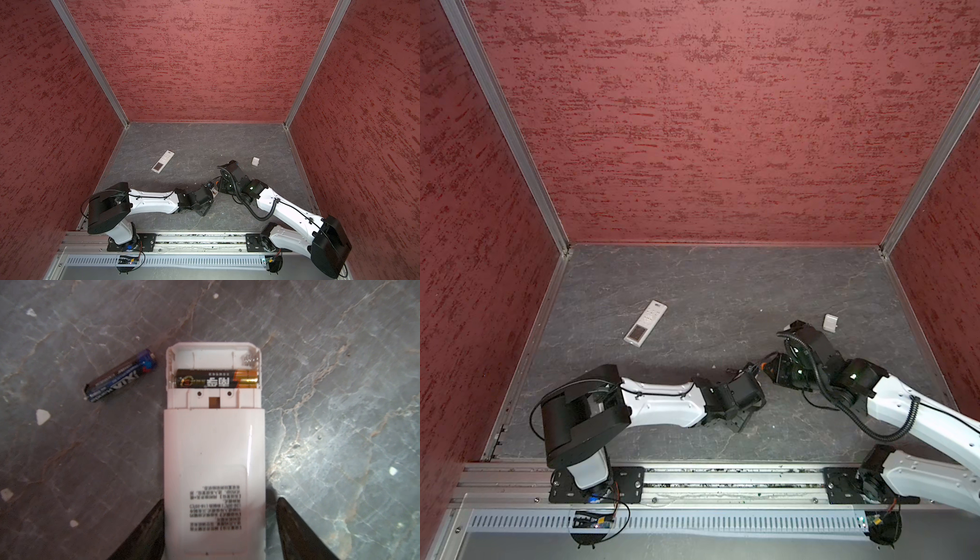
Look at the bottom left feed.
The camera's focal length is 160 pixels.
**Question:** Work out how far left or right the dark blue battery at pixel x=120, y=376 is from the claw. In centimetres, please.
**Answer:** It's 5.5 cm to the left.

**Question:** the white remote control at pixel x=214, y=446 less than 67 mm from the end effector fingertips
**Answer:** Yes.

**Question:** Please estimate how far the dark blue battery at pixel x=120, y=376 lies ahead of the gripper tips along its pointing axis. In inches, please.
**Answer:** Estimated 1.2 in.

